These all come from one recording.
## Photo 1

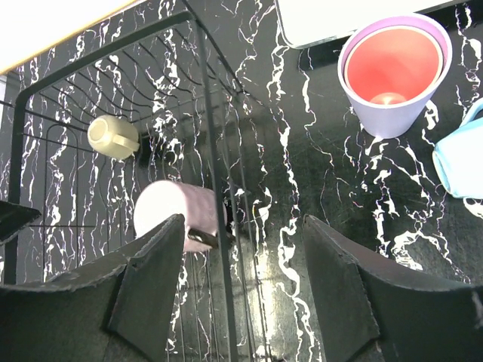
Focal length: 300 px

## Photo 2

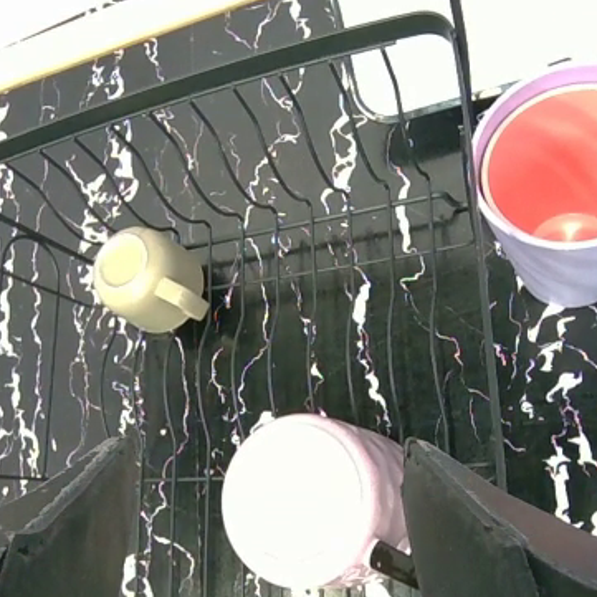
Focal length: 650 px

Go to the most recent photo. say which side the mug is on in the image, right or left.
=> left
